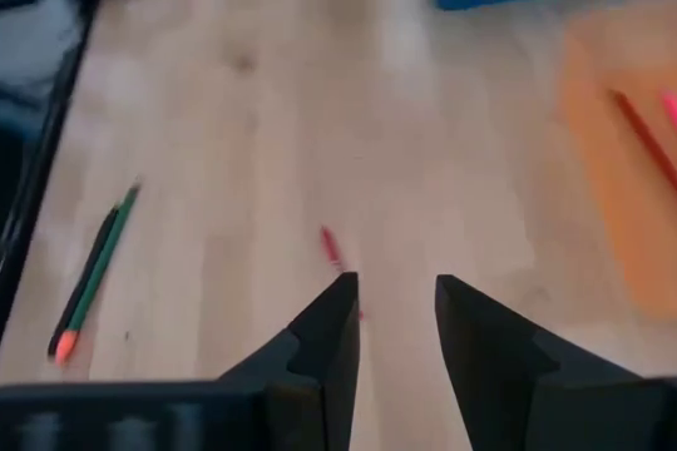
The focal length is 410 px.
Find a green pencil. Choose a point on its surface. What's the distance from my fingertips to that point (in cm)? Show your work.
Where the fingertips would meet: at (403, 291), depth ≈ 10.9 cm
Green pencil: at (69, 336), depth ≈ 34.5 cm
Forward = object depth - fingertip depth = 34.5 - 10.9 = 23.6 cm
Right of the fingertips ≈ -26.2 cm
Down from the fingertips ≈ 7.9 cm
Total distance = √(forward² + right² + down²) = √(23.6² + (-26.2)² + 7.9²) = 36.1 cm
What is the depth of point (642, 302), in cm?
29.8
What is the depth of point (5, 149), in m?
0.46
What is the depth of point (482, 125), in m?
0.39
